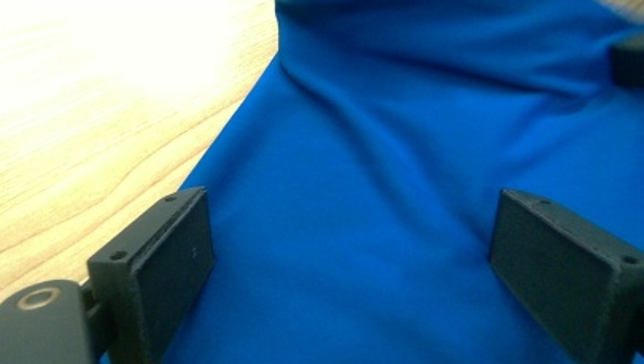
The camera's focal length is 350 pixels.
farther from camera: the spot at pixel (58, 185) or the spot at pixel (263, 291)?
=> the spot at pixel (58, 185)
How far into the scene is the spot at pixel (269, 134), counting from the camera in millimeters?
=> 108 mm
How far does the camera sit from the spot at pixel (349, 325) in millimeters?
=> 80 mm
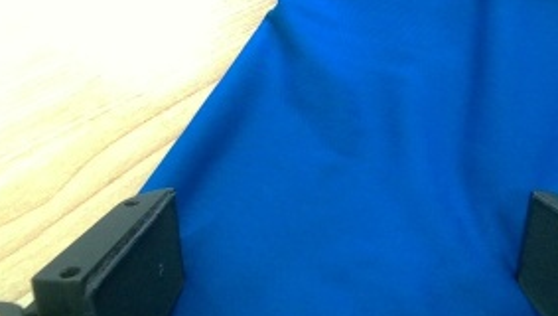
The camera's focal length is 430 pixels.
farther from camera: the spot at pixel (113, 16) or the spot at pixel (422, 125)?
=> the spot at pixel (113, 16)
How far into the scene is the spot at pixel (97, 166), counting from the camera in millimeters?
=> 125 mm
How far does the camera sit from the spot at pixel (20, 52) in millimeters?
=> 153 mm
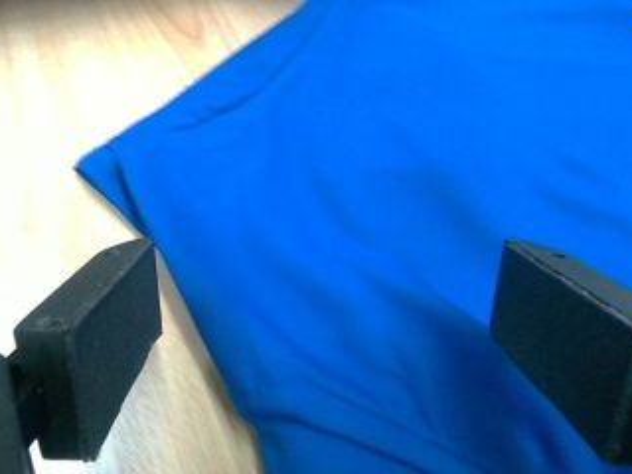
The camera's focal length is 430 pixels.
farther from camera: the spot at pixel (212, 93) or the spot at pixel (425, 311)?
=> the spot at pixel (212, 93)
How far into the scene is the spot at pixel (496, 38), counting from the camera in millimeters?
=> 182 mm
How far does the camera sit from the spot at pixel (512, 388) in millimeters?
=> 112 mm
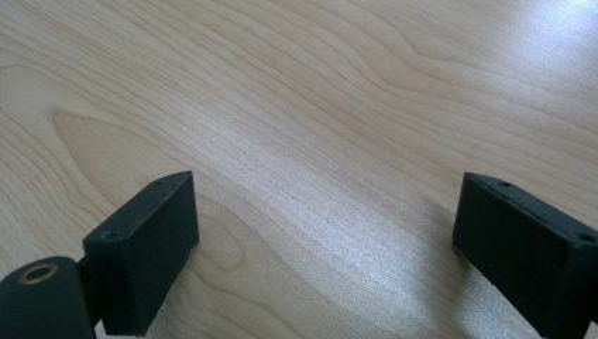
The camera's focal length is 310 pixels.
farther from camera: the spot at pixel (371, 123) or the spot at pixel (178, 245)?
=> the spot at pixel (371, 123)
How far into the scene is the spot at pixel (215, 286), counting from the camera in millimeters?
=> 94 mm
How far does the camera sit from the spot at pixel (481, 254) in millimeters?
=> 79 mm
